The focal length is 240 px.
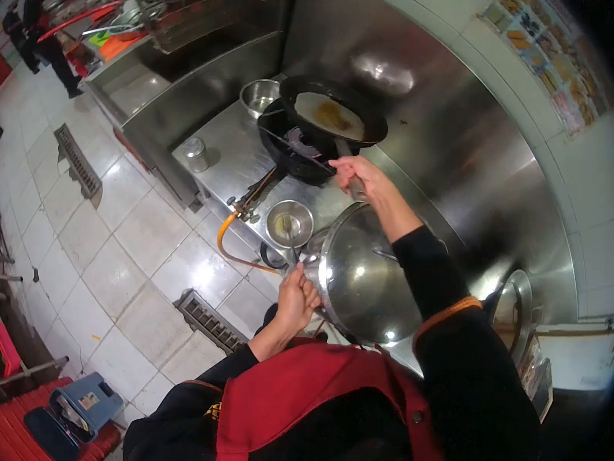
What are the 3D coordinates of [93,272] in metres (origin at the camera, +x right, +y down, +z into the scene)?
(-1.313, 0.268, 1.005)

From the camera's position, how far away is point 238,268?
1257mm

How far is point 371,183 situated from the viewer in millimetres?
378

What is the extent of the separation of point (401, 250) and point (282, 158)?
42.5 centimetres

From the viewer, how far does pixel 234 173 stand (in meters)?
0.699

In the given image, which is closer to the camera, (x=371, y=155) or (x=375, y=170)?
(x=375, y=170)

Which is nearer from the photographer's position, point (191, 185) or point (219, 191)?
point (219, 191)

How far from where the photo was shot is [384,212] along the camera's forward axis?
1.186 ft

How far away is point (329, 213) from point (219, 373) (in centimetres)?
53.2

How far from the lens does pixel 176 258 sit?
3.883 feet

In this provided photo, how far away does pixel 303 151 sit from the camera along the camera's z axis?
686mm

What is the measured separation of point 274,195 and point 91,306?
4.541ft

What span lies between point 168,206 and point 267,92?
917 millimetres

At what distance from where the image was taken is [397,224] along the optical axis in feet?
1.133

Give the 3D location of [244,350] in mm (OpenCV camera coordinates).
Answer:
(-99, 201, 349)

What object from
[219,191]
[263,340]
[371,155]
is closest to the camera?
[263,340]

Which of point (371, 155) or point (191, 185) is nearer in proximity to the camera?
point (371, 155)

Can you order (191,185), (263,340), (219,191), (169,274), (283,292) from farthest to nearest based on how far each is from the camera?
(169,274) > (191,185) > (219,191) > (283,292) > (263,340)

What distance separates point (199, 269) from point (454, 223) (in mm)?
1293

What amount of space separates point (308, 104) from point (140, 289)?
4.223ft

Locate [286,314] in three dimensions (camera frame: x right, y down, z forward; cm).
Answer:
(-3.2, 13.9, 37.5)

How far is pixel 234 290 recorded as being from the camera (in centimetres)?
124.1

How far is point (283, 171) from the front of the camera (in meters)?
0.666
